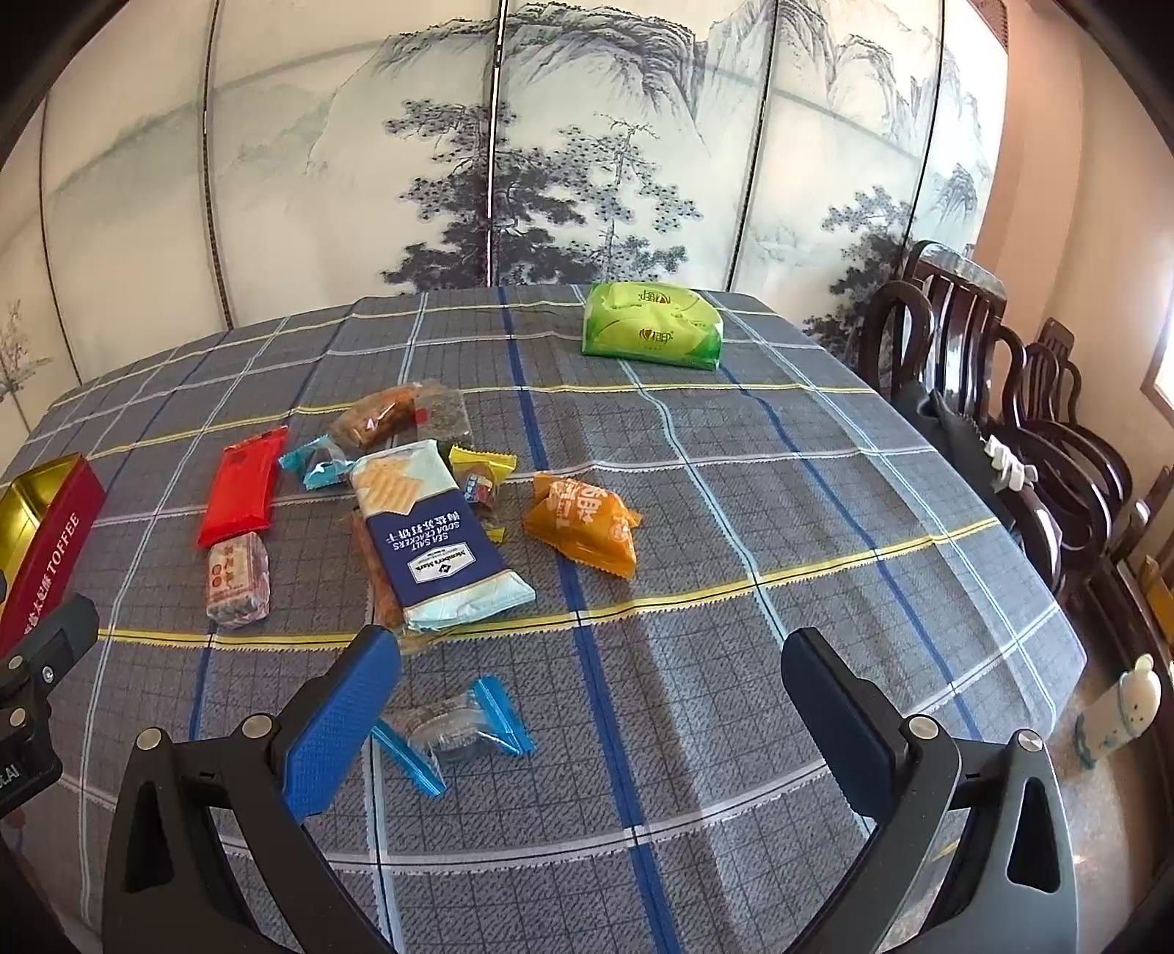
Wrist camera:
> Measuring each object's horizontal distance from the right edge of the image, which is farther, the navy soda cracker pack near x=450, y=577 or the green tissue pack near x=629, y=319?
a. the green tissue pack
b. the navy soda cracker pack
b. the navy soda cracker pack
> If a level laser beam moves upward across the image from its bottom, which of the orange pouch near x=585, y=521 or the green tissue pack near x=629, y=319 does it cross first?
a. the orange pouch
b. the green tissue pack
a. the orange pouch
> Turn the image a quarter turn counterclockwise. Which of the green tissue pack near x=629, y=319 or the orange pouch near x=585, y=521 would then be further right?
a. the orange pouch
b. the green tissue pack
a. the orange pouch
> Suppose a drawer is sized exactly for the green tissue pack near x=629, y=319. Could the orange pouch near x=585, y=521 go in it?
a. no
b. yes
b. yes
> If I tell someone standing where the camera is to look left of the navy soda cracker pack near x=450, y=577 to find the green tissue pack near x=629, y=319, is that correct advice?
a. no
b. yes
a. no
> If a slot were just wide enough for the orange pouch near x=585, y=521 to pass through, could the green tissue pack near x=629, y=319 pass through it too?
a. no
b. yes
a. no
